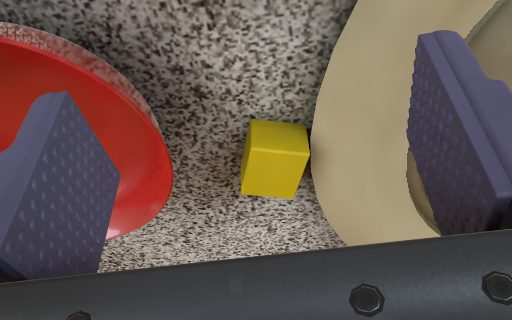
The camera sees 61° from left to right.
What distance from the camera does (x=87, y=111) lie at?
28.7 cm

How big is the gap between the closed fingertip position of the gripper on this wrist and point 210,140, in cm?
19.1

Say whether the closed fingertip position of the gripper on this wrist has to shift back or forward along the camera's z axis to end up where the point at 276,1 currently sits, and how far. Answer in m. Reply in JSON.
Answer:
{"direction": "forward", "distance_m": 0.108}

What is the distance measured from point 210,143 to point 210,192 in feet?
0.193

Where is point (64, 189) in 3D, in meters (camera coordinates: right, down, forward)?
(-0.050, 0.008, 0.114)

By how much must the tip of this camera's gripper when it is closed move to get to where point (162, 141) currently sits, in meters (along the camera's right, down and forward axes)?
(-0.050, 0.003, 0.116)

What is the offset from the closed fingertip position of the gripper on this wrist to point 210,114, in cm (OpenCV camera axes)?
(-2.9, -1.8, 16.9)

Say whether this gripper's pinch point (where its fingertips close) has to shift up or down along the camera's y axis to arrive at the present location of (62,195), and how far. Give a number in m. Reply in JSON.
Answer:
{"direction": "down", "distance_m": 0.023}

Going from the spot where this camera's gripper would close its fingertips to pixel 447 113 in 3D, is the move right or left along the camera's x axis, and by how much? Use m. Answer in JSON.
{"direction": "right", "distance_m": 0.044}

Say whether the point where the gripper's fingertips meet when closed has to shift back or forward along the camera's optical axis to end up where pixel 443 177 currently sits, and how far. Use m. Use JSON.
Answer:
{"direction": "back", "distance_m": 0.028}

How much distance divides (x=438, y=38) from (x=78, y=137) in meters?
0.100

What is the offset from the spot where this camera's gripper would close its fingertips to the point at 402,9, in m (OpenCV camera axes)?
(0.076, -0.062, 0.090)

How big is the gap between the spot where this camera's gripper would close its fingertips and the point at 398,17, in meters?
0.134

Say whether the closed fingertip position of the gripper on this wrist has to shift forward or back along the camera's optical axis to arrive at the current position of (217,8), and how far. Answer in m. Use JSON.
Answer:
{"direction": "forward", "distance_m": 0.111}

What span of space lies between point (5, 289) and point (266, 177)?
237mm

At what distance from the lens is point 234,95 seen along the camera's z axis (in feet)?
0.944

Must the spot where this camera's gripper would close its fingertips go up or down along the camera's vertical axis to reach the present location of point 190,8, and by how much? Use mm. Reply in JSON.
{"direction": "up", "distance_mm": 70}

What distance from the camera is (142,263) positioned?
1.485 ft

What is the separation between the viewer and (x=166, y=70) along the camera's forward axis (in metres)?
0.272

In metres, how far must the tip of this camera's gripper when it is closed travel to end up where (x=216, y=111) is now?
0.170
